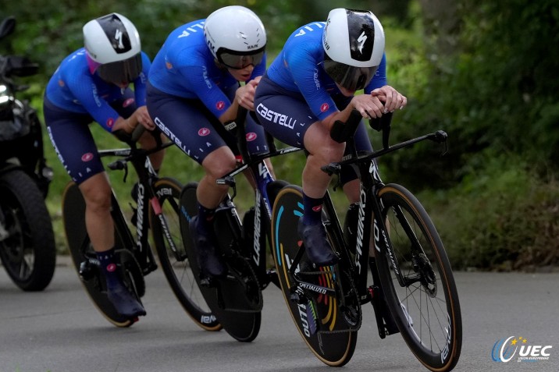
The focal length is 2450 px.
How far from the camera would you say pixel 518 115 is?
2282 centimetres

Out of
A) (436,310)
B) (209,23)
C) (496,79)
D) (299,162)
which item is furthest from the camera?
(299,162)

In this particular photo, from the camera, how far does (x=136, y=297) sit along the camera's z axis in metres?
16.7

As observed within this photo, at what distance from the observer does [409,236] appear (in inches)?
451

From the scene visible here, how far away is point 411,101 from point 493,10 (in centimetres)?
458

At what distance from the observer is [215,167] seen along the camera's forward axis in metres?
14.2

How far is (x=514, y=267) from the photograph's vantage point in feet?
62.7

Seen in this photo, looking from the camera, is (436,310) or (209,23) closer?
(436,310)

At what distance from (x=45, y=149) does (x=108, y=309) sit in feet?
68.5

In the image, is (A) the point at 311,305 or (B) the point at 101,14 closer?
(A) the point at 311,305

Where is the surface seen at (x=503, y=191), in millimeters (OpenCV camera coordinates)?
(1924, 47, 21087)

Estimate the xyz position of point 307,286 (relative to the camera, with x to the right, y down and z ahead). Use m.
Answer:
(0.15, 0.53, 12.90)

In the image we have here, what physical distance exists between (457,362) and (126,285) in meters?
5.20

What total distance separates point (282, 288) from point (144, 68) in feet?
10.8

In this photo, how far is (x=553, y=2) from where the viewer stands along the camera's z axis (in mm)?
21415

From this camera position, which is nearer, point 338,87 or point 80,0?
point 338,87

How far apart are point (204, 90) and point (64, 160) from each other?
2729 millimetres

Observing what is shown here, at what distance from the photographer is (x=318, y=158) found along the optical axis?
12.0m

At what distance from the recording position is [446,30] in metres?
30.3

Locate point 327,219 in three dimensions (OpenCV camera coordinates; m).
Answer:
(0.24, 0.17, 12.49)

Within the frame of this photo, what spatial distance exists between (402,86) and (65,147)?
1446 centimetres

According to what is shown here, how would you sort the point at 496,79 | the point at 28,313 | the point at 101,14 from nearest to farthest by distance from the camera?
the point at 28,313
the point at 496,79
the point at 101,14

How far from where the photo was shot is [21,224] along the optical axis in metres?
19.8
